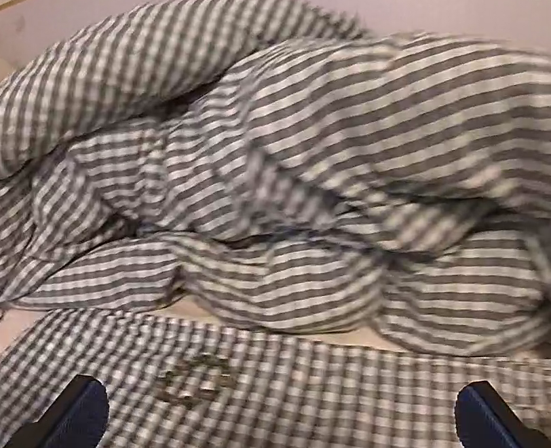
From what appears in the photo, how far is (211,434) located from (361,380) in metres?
0.162

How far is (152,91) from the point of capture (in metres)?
0.468

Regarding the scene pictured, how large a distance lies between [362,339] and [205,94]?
0.357 metres

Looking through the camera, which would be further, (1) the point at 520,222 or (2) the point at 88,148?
(2) the point at 88,148

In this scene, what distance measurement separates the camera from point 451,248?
411 millimetres

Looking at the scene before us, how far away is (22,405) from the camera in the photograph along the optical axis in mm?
391

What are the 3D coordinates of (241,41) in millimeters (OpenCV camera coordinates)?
(-42, -222, 477)

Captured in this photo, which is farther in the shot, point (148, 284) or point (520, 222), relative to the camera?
point (148, 284)

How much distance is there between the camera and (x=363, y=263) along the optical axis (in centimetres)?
43.8

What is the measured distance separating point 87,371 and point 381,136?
0.414 meters

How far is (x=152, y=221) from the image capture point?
521 millimetres

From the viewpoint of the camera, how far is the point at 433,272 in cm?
41.7

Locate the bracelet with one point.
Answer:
[196,381]

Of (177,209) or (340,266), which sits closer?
(340,266)

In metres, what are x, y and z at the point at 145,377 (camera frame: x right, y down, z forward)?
(-0.148, 0.171, 0.436)

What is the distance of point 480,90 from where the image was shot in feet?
0.966

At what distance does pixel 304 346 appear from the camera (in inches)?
17.78

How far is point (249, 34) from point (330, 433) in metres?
0.453
